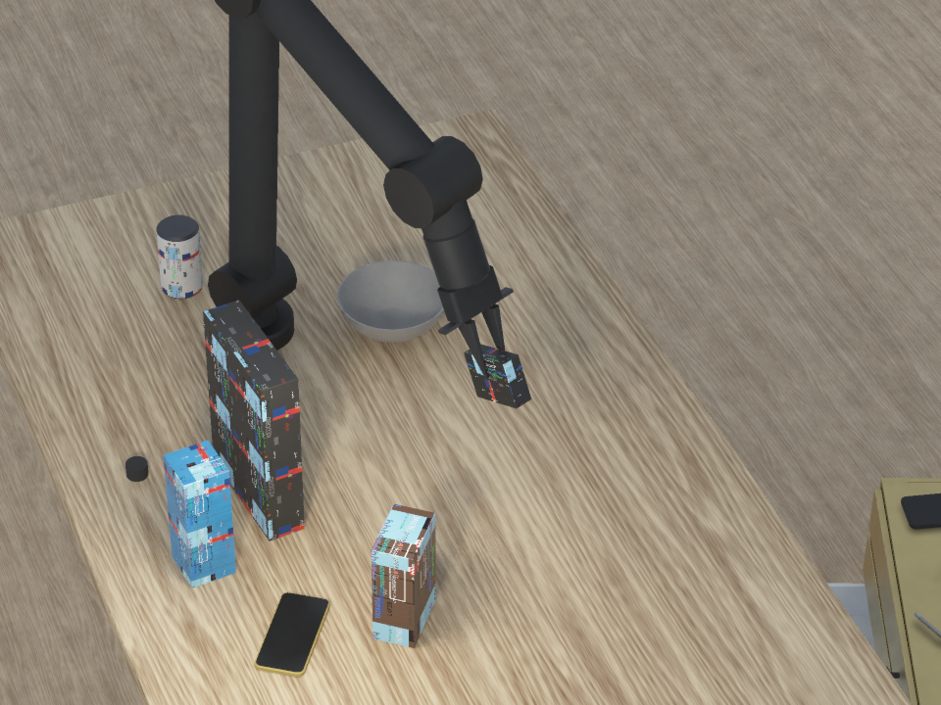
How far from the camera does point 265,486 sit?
376.2cm

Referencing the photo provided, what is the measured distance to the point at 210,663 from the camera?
3650 millimetres

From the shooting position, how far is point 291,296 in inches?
167.28

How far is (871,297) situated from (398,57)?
135.8cm

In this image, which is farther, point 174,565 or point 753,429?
point 753,429

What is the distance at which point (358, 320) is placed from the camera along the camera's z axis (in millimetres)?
4185

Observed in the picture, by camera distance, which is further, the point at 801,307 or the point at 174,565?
the point at 801,307

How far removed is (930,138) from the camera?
243.70 inches

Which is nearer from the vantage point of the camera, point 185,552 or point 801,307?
point 185,552

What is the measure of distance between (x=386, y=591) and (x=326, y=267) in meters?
0.83

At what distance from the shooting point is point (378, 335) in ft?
13.48

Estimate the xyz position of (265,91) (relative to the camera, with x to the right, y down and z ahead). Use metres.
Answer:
(-0.291, -0.370, 3.831)

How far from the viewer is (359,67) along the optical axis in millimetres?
3678

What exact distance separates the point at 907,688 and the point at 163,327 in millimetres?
1286

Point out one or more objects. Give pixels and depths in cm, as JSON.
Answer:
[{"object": "box", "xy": [403, 576], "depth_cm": 358.9}]

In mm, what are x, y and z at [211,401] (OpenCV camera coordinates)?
(-372, 71, 3873)

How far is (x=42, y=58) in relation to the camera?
6404 mm

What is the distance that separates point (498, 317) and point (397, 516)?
0.34m
